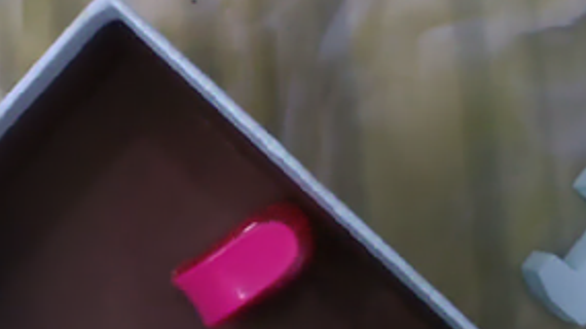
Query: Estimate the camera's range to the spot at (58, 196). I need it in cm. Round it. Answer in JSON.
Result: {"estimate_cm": 27}
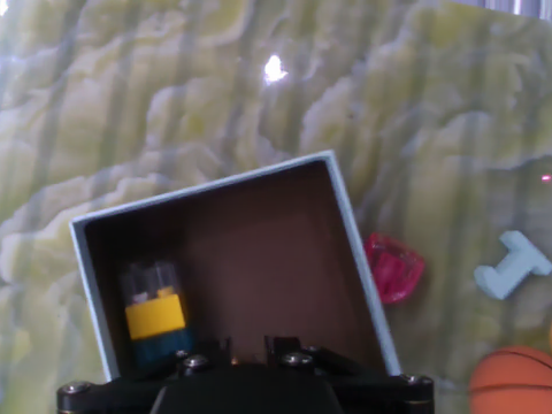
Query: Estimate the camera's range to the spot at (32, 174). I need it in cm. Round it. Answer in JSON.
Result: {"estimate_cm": 34}
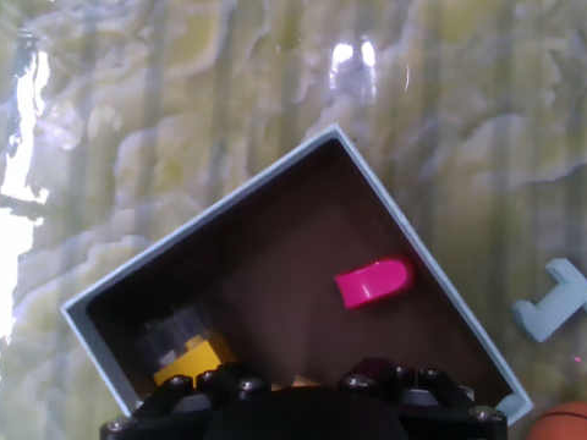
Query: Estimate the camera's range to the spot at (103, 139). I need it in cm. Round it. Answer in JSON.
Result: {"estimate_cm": 30}
